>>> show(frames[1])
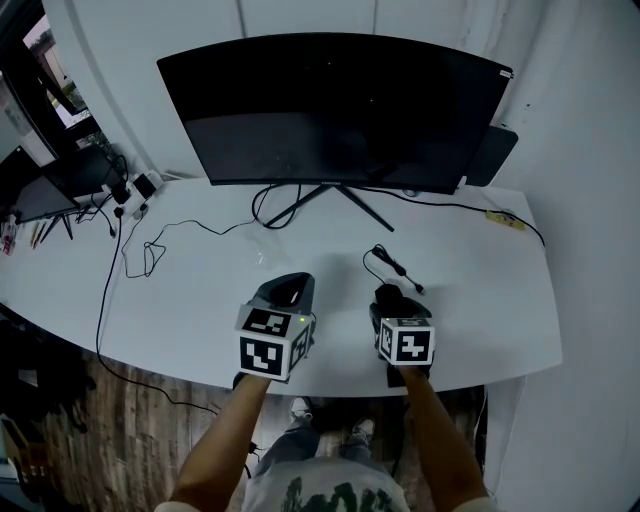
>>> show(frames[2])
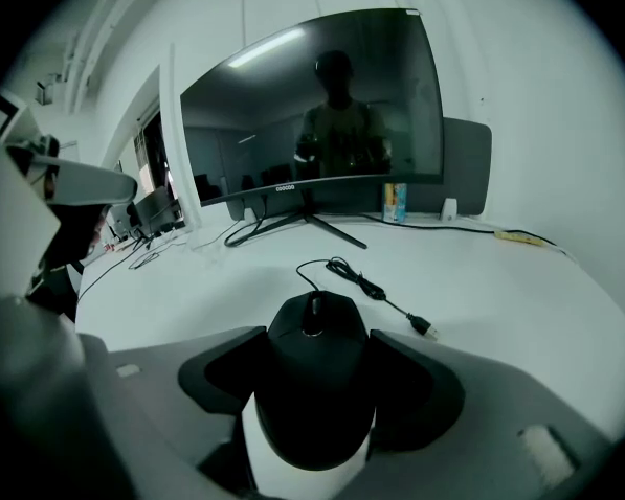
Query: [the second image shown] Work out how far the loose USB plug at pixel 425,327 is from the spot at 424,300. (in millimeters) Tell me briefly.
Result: Best guess: 46 mm.
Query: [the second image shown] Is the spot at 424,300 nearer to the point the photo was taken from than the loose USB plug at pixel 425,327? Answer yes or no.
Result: no
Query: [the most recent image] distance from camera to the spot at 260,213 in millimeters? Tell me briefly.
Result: Roughly 502 mm.
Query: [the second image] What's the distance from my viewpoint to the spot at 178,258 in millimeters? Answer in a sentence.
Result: It's about 369 mm away.
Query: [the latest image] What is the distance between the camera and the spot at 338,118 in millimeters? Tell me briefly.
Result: About 229 mm from the camera.
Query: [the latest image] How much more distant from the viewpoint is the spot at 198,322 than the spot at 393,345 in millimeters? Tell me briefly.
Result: Just about 99 mm.
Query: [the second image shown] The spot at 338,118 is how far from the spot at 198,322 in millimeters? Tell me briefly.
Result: Approximately 384 mm.
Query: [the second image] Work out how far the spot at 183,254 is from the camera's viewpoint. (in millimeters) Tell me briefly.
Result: Around 389 mm.
